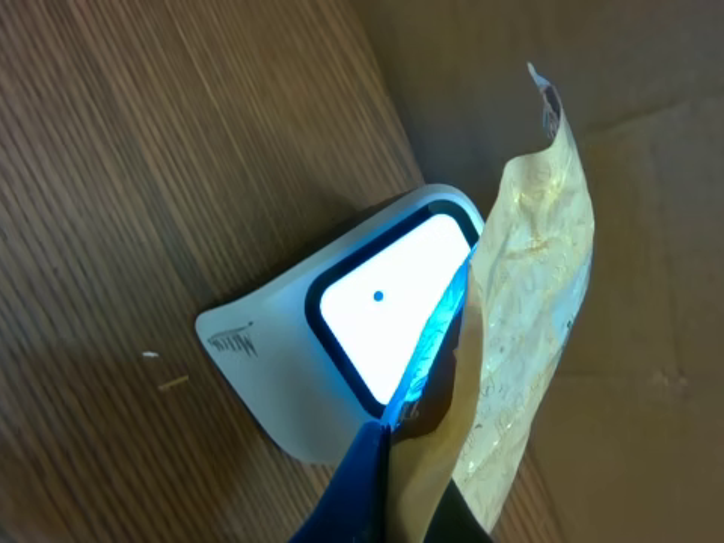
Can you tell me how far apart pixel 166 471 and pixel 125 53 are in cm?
19.0

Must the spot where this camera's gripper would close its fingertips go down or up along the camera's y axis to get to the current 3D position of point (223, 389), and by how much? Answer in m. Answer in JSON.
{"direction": "down", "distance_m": 0.022}

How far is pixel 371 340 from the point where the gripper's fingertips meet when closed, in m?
0.11

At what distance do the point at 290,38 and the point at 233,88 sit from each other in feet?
0.17

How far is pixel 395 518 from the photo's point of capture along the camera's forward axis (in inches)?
2.69

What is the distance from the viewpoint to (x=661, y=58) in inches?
8.29

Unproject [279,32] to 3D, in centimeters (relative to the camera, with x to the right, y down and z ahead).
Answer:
(-4.6, -13.6, 28.1)

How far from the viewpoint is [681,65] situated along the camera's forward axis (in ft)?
0.67

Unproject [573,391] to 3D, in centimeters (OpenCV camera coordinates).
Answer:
(14.3, 8.0, 31.7)

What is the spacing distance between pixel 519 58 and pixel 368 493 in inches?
10.16

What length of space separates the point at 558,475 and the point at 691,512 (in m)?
0.09

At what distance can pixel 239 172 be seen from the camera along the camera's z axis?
256 millimetres

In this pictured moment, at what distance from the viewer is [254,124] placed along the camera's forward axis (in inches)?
10.42

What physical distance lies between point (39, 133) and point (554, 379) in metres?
0.32

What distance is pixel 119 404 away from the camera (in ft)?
0.70

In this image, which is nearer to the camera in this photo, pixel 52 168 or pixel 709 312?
pixel 52 168

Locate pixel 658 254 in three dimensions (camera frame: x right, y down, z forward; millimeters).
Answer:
(155, -9, 243)

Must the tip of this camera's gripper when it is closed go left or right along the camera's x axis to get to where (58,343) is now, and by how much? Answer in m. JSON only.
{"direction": "left", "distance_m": 0.128}

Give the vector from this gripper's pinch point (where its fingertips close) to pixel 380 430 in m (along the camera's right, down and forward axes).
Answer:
(-0.004, -0.006, -0.008)

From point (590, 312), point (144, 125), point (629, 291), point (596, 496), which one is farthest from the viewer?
point (596, 496)

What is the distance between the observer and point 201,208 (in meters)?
0.24

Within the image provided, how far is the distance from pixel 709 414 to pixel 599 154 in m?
0.16

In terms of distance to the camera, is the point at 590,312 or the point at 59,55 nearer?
the point at 59,55

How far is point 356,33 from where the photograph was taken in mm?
314

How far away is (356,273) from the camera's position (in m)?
0.20

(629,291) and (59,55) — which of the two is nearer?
(59,55)

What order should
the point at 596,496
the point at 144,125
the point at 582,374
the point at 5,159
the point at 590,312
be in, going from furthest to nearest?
the point at 596,496 → the point at 582,374 → the point at 590,312 → the point at 144,125 → the point at 5,159
